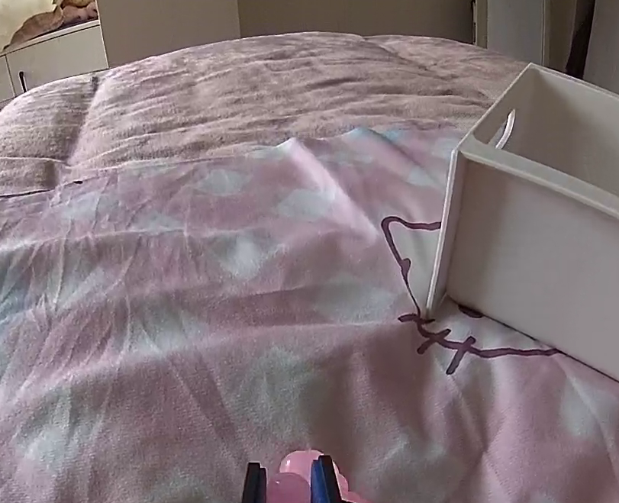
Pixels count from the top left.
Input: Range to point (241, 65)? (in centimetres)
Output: 62.8cm
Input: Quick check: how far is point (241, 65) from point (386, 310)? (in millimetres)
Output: 511mm
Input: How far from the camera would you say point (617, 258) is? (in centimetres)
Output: 17.3cm
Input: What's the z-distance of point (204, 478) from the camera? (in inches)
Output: 6.3in
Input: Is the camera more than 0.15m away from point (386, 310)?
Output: Yes
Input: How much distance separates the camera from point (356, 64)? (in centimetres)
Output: 61.5cm
